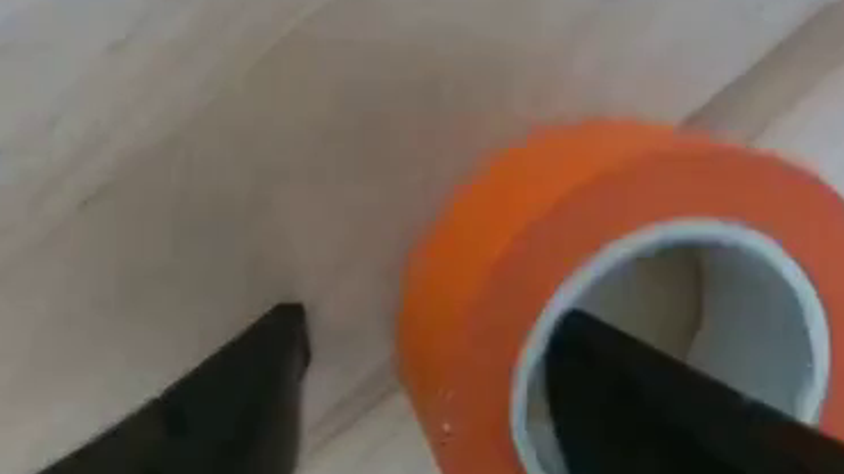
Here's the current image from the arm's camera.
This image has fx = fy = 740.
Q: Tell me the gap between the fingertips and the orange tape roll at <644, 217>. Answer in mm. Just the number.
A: 40
